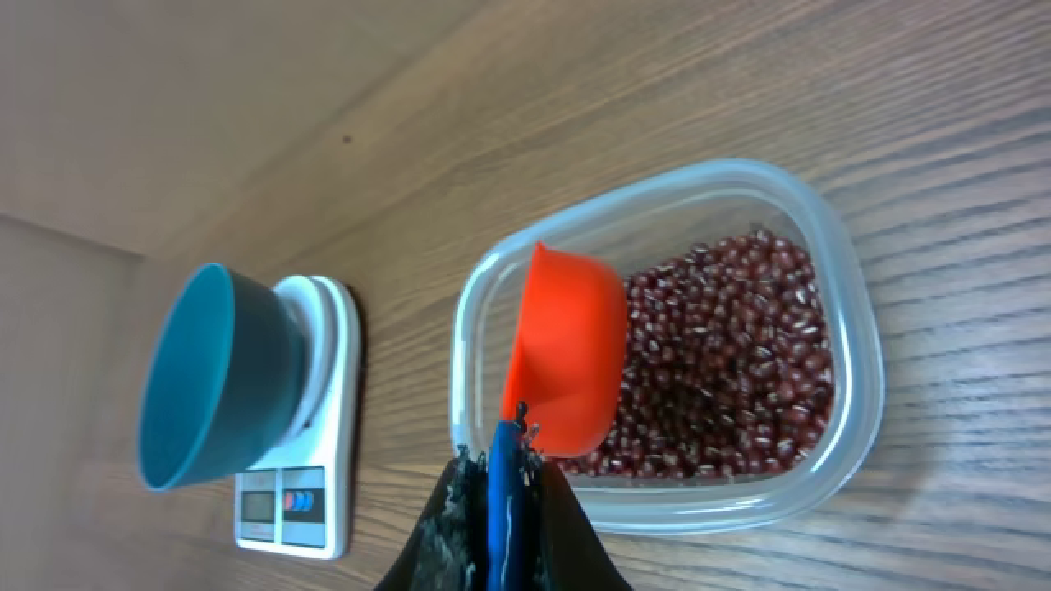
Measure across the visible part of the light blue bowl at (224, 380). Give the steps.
Actual size ~ 13.8 cm
Opposite edges: (197, 481), (252, 282)
Size in pixels = sqrt((252 - 197)**2 + (481 - 282)**2) = 206 px
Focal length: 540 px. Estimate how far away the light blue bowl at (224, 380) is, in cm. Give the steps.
Distance from the camera = focal length * actual size / size in pixels = 540 * 13.8 / 206 = 36.2 cm
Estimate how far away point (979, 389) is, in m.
0.18
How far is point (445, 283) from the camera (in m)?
0.38
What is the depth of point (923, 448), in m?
0.18
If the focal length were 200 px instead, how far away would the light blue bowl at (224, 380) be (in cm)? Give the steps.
Distance from the camera = focal length * actual size / size in pixels = 200 * 13.8 / 206 = 13.4 cm
